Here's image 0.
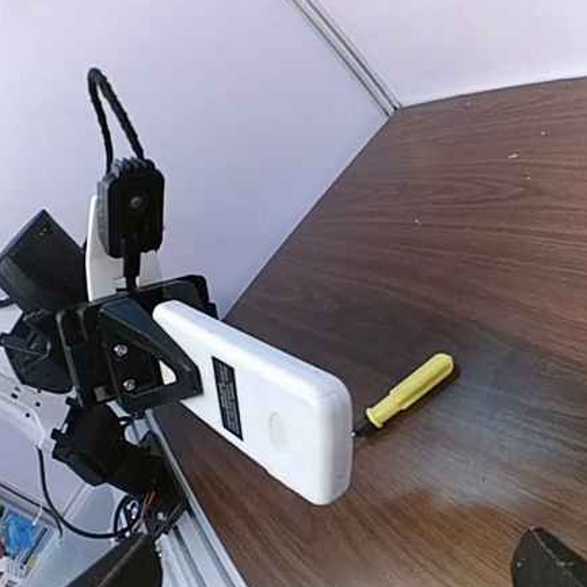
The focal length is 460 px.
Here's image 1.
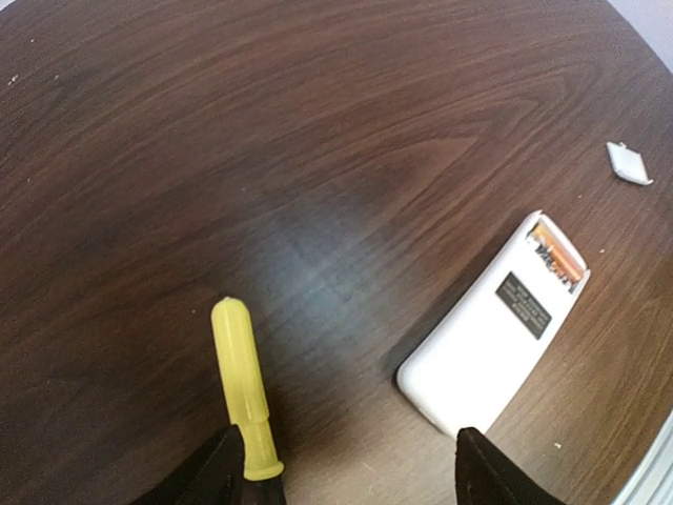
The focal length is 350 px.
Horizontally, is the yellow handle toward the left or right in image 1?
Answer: Left.
